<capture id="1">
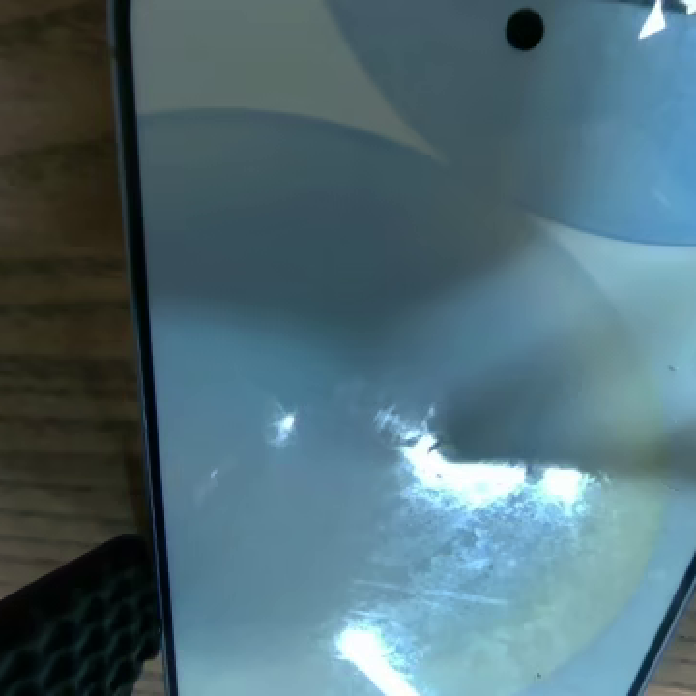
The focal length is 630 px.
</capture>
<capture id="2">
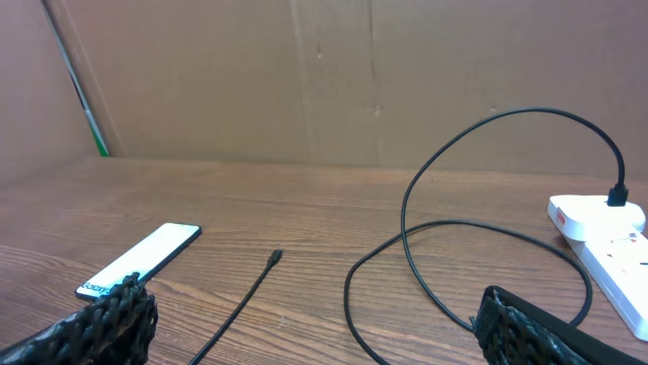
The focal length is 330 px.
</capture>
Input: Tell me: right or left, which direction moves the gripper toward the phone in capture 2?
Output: Left.
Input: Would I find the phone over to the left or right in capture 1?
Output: Right.
